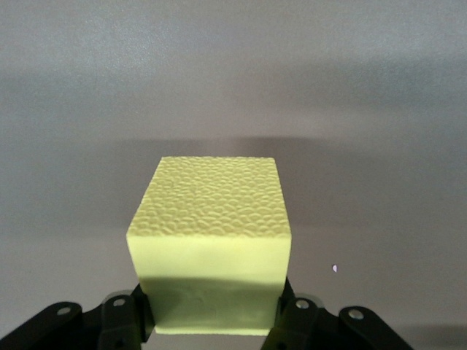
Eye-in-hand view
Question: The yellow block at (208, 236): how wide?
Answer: Just about 0.059m.

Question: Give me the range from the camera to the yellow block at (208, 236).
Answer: Depth: 0.101m.

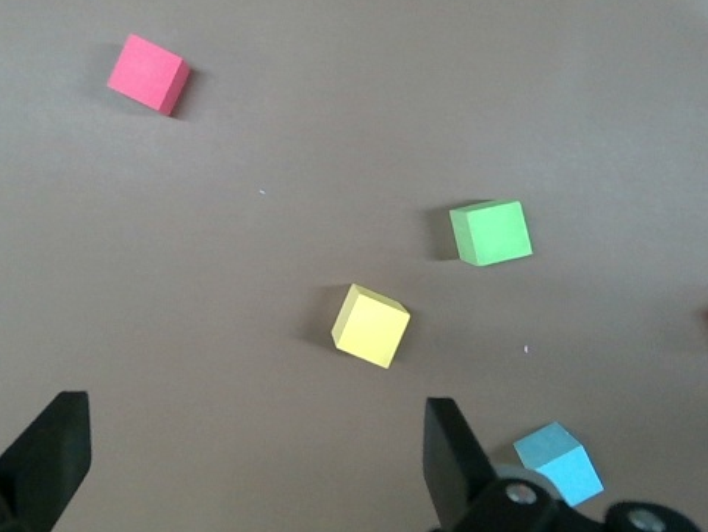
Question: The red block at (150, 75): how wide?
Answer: Just about 0.071m.

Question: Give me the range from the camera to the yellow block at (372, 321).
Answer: Depth: 0.606m.

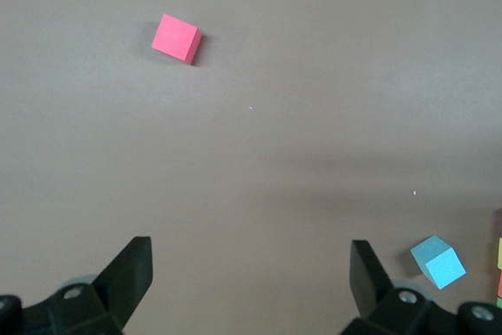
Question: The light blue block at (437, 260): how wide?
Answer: Just about 0.067m.

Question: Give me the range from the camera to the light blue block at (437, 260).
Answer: Depth: 0.613m.

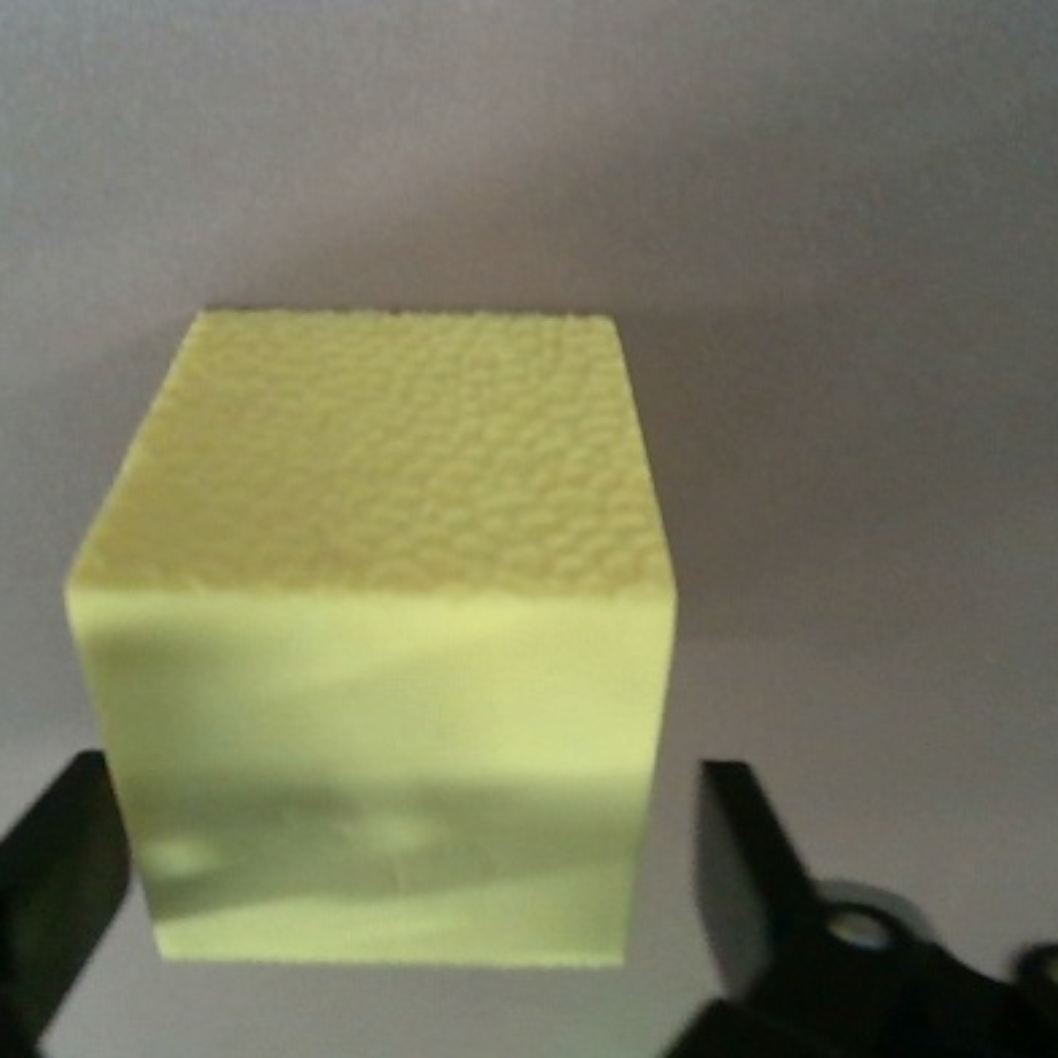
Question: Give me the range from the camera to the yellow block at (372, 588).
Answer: Depth: 0.101m.

